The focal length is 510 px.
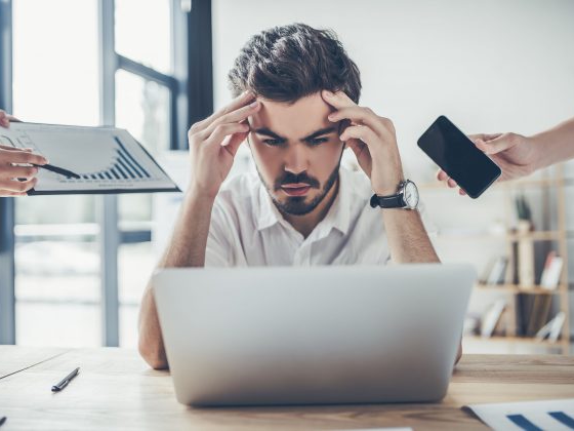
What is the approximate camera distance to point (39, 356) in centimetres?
114

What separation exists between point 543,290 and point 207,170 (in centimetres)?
278

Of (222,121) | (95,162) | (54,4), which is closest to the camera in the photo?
(95,162)

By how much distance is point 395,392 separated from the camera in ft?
2.45

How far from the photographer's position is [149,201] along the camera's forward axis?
11.7 ft

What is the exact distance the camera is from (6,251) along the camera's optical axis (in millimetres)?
2453

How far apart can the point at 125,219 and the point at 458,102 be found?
2.47 meters

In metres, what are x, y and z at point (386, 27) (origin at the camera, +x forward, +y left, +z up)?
(3.83, -0.75, 1.40)

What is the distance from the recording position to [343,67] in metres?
1.57

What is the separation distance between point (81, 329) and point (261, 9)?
2.77 metres

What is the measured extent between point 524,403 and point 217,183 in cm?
87

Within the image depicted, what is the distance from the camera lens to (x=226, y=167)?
143 centimetres

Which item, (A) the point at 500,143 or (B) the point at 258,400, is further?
(A) the point at 500,143

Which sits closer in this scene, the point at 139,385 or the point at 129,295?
the point at 139,385

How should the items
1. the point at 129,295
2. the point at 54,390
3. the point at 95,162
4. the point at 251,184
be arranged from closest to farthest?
1. the point at 54,390
2. the point at 95,162
3. the point at 251,184
4. the point at 129,295

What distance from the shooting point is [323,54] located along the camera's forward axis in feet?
4.99

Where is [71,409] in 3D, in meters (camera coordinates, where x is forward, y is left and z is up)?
(0.78, 0.33, -0.30)

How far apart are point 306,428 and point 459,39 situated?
361cm

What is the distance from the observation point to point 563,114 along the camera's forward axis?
139 inches

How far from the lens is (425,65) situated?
12.4 feet

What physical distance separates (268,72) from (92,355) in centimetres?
87

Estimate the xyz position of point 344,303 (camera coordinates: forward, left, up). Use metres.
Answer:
(0.67, -0.08, -0.11)
